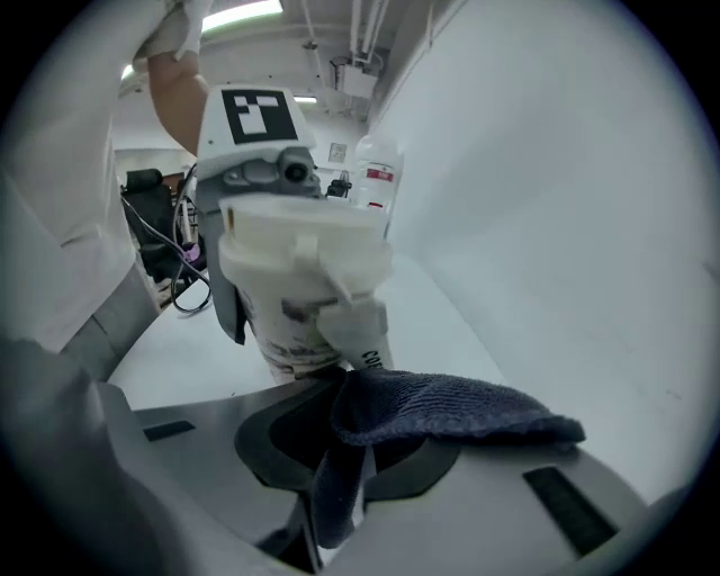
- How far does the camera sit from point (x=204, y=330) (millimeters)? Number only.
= 199
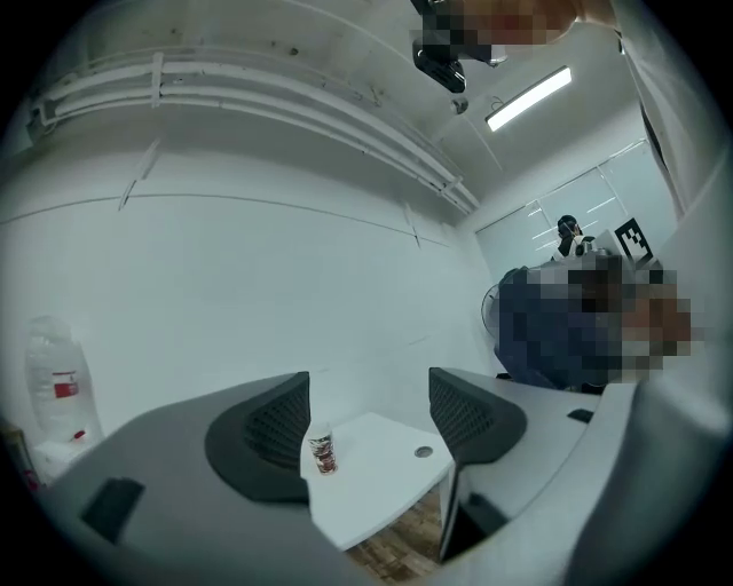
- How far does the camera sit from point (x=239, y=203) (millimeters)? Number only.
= 853
